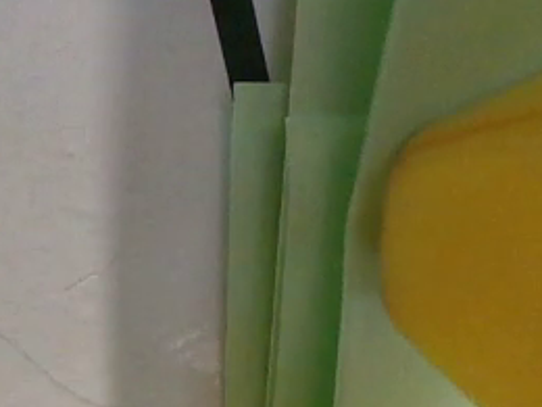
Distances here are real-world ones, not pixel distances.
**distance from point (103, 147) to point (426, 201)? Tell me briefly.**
Best guess: 2.6 cm.

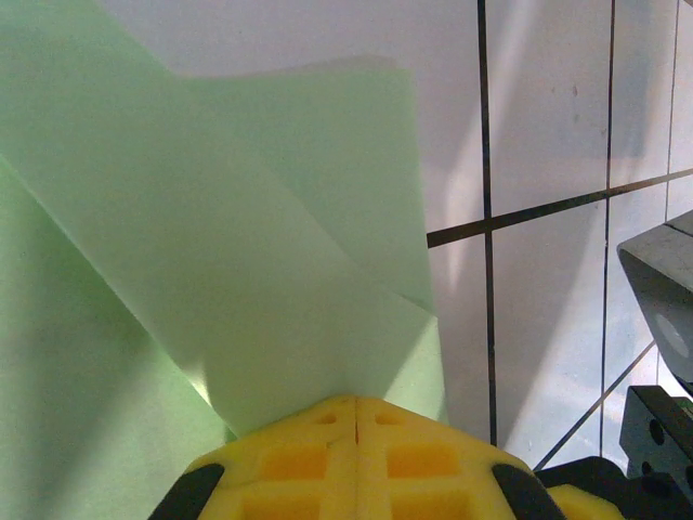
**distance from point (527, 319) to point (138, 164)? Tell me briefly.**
Best guess: 13.3 cm.

